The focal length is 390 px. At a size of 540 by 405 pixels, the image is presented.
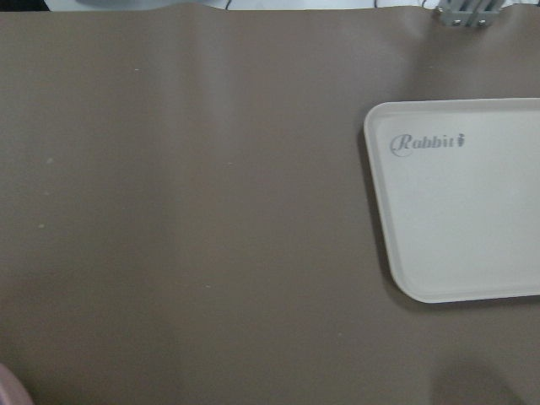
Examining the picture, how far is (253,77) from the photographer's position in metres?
0.460

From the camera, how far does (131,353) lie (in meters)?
0.358

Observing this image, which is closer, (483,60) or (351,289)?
(351,289)

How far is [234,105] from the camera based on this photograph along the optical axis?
1.466ft

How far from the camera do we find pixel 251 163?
42.4 cm

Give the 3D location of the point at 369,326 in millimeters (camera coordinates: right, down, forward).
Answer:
(95, 116, 374)

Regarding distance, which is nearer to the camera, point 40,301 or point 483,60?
point 40,301

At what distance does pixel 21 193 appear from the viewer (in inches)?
15.87

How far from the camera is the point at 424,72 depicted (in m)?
0.472

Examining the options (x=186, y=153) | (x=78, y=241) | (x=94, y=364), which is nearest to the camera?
(x=94, y=364)

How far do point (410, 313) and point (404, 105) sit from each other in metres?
0.228

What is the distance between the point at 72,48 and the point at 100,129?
118 mm

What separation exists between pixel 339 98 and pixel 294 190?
128mm

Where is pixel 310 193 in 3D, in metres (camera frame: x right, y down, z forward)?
(0.043, -0.012, 0.415)

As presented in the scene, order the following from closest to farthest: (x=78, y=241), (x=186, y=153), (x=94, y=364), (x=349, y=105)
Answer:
(x=94, y=364), (x=78, y=241), (x=186, y=153), (x=349, y=105)

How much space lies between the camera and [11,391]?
0.889 feet

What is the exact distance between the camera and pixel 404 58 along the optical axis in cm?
47.7

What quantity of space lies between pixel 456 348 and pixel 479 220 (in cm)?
13.4

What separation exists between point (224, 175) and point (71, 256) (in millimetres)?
171

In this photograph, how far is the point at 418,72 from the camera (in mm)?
472

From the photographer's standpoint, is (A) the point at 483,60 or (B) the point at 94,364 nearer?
(B) the point at 94,364

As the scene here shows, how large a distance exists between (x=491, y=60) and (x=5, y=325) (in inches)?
23.85

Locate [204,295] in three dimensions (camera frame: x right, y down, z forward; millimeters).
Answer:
(-63, 87, 377)
